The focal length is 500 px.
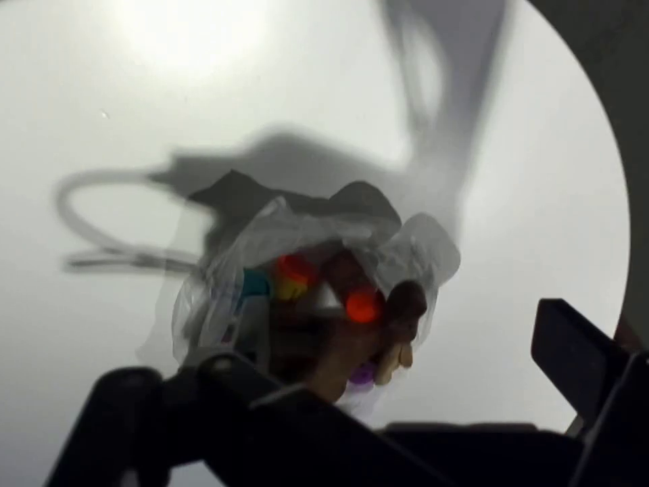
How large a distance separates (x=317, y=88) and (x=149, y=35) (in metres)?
0.182

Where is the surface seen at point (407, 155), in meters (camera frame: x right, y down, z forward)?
(0.099, -0.105, 0.598)

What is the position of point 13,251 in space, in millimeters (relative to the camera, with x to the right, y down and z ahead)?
(-347, 9, 544)

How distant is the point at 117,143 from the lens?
52.8 cm

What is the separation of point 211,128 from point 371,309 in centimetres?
26.9

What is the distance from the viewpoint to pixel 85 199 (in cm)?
54.1

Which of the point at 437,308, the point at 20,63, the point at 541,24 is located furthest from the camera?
the point at 437,308

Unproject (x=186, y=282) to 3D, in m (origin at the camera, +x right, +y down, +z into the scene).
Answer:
(-0.169, 0.047, 0.598)

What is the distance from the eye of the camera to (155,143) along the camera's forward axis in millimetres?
536

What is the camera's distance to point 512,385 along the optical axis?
0.753m

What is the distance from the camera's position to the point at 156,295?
596mm

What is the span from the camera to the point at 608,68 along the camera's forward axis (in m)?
1.415

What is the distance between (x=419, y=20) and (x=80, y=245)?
454 millimetres

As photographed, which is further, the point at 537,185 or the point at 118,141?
the point at 537,185

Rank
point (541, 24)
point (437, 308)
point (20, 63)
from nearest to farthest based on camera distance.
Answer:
point (20, 63), point (541, 24), point (437, 308)

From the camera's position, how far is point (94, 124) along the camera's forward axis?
1.697 ft

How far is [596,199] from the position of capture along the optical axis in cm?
67.0

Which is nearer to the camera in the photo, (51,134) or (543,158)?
(51,134)

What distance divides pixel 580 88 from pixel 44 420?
30.96 inches

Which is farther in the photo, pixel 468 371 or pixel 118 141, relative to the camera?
pixel 468 371

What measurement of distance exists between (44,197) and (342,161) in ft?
1.090

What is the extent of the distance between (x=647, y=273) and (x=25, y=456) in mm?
1807

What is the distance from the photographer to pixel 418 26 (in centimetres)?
55.0
